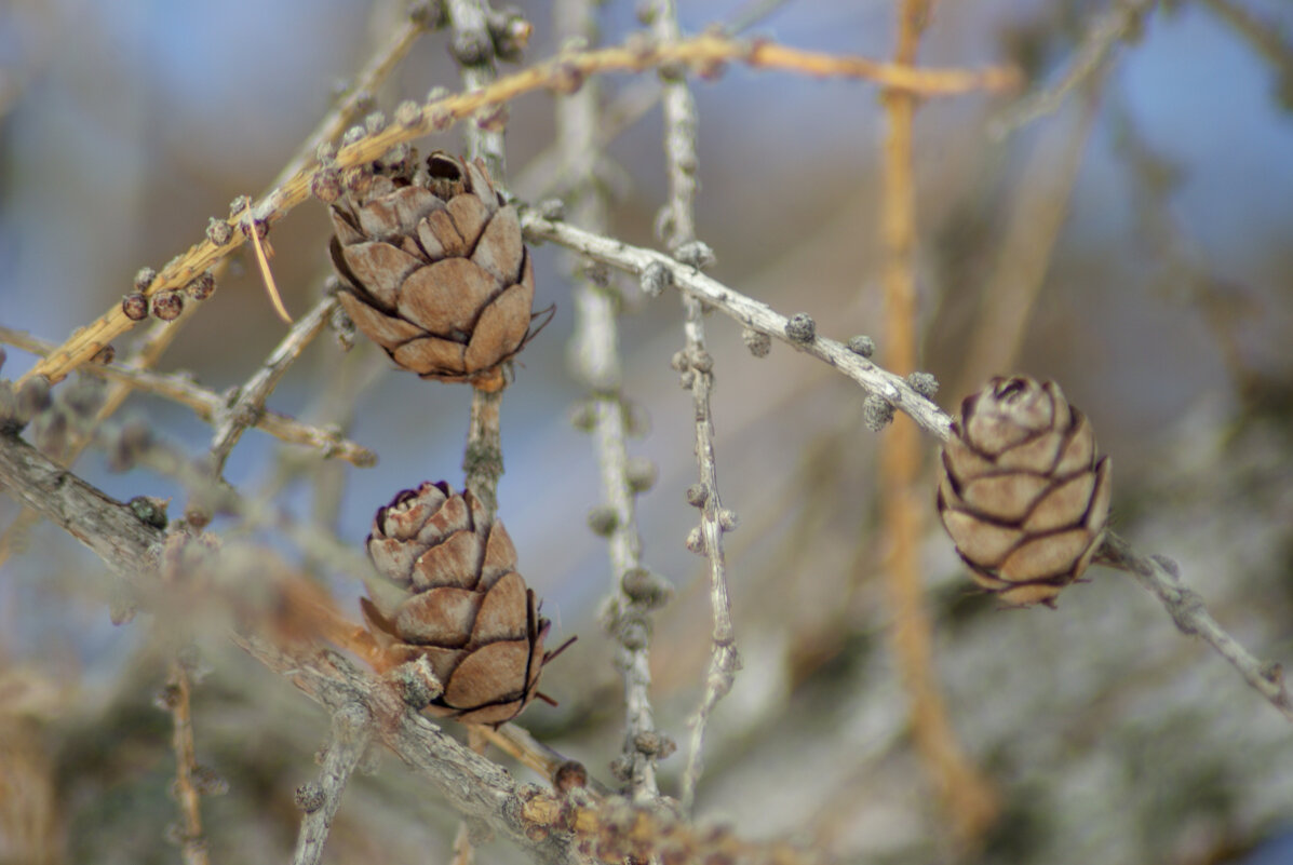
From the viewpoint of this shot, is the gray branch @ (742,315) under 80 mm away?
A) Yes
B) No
B) No
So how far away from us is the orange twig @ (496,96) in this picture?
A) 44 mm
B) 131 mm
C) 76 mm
B) 131 mm
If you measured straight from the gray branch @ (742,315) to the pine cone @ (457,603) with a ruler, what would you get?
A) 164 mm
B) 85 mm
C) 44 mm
C) 44 mm
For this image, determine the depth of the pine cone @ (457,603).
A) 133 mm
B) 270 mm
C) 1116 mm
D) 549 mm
A) 133 mm
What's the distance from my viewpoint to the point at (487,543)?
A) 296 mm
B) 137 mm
B) 137 mm
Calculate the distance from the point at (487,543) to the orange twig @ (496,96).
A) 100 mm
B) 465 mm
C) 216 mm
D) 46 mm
D) 46 mm
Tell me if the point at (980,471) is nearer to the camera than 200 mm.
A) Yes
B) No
A) Yes
